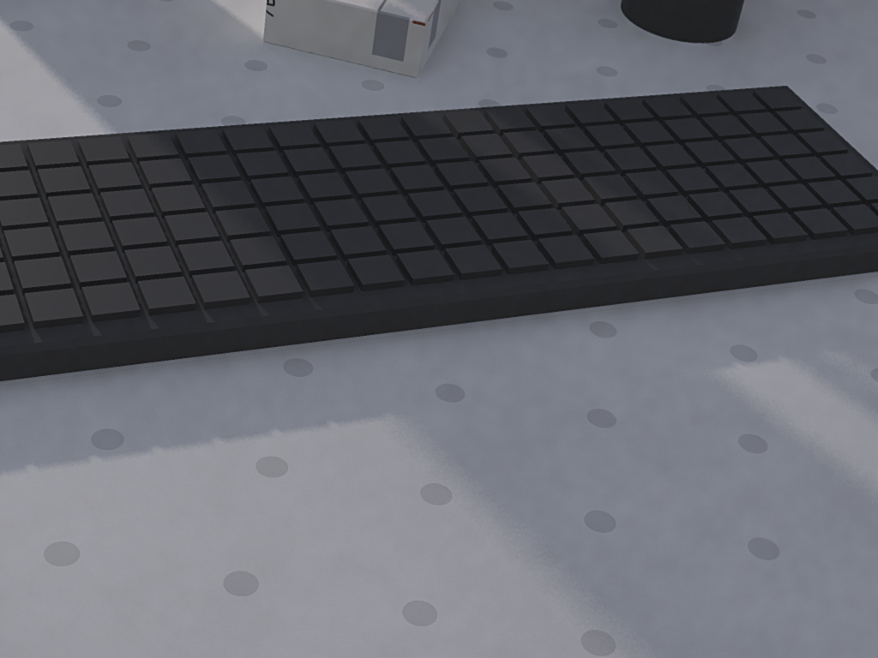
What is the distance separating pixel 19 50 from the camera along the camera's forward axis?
0.718m

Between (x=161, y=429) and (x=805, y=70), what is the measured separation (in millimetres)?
419

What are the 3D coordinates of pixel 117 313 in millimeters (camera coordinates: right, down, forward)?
(-107, -5, 550)

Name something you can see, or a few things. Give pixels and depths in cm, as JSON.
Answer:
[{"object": "keyboard", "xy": [413, 222], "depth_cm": 62.0}]

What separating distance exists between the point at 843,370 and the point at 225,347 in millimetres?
227

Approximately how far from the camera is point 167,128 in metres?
0.683

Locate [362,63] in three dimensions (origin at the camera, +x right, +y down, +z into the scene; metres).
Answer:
(-0.035, -0.120, 0.750)

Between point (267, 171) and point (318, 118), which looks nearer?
point (267, 171)

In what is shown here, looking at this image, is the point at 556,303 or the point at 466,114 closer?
the point at 556,303

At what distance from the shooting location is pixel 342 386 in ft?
1.844

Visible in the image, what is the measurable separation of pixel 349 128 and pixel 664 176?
12.9cm

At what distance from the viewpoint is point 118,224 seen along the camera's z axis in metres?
0.591

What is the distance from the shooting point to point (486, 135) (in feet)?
2.233

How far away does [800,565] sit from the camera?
52.2 centimetres

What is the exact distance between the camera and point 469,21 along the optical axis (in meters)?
0.803

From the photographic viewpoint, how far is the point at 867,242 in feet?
2.166

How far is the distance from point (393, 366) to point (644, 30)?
0.318 meters

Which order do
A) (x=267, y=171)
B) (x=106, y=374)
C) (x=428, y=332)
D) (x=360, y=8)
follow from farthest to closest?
(x=360, y=8) > (x=267, y=171) > (x=428, y=332) > (x=106, y=374)
